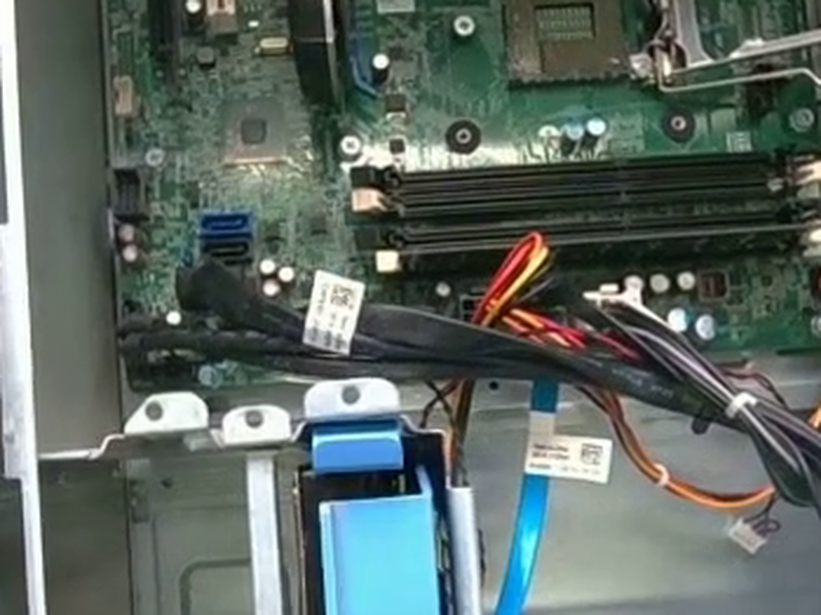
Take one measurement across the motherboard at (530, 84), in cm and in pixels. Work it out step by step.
True size ≈ 24.2 cm
Edges: (109, 84), (815, 84)
Size in the image = 815 - 109 = 706 px
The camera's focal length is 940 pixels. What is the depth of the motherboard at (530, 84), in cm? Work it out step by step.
Depth = focal length × true size / size in the image = 940 × 24.2 / 706 = 32.2 cm
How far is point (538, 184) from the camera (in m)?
0.312
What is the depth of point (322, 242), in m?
0.315
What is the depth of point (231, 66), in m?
0.317
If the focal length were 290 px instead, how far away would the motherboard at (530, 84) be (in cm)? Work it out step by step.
Depth = focal length × true size / size in the image = 290 × 24.2 / 706 = 9.9 cm
